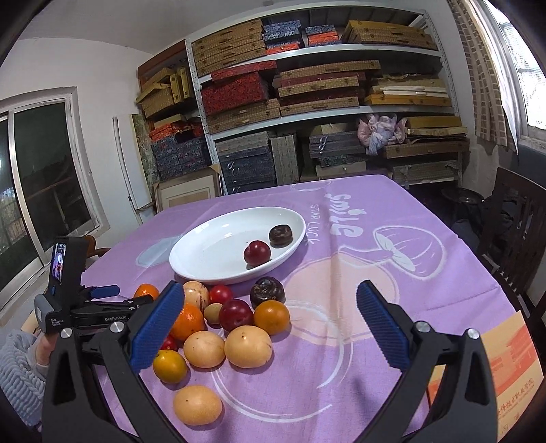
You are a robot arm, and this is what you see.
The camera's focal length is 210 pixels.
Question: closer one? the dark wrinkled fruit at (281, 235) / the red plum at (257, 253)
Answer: The red plum

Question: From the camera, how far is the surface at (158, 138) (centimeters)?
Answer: Roughly 157.5cm

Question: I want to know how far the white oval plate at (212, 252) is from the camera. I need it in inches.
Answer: Roughly 15.6in

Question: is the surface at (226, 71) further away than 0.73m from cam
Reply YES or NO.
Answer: YES

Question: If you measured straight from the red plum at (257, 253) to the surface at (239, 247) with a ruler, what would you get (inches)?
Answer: Roughly 4.0in

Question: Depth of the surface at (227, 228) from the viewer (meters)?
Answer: Roughly 0.473m

